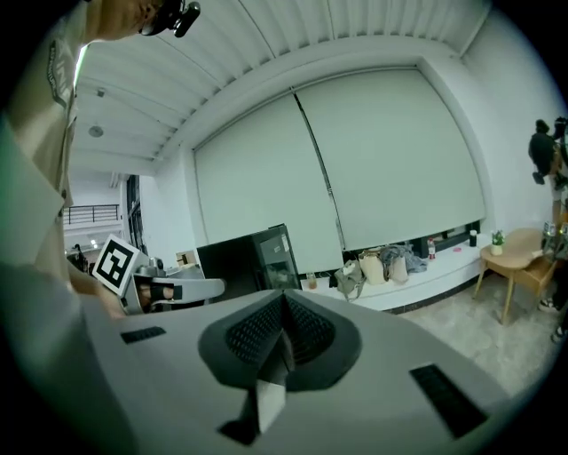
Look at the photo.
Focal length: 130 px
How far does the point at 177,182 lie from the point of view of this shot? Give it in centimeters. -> 169.9
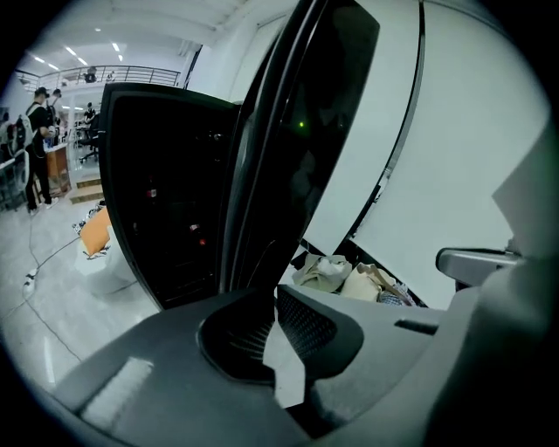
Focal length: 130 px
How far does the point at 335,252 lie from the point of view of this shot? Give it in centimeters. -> 75.1
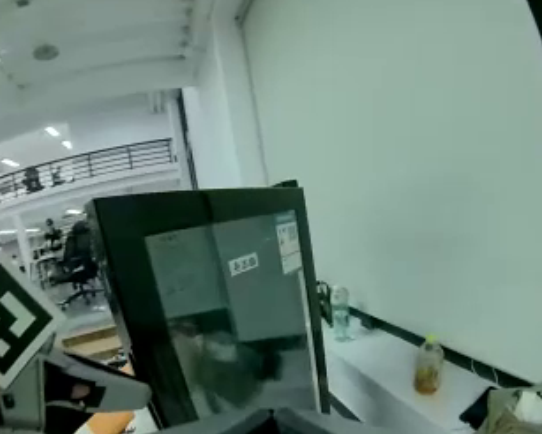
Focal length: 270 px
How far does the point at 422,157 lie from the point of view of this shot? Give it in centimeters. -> 78.9
